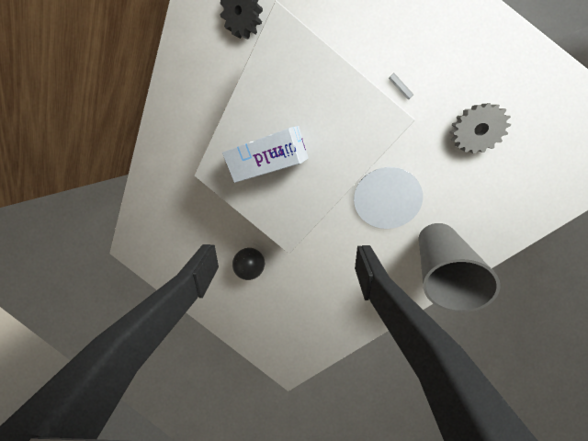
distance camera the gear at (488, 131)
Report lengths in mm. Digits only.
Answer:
266
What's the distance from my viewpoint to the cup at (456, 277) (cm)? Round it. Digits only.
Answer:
30
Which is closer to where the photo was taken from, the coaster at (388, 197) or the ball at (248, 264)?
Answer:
coaster
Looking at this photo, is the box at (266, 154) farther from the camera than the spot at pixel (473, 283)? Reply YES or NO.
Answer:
NO.
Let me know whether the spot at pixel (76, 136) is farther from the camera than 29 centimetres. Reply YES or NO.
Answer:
YES.
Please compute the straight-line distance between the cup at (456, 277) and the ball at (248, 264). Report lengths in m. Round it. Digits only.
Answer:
0.30
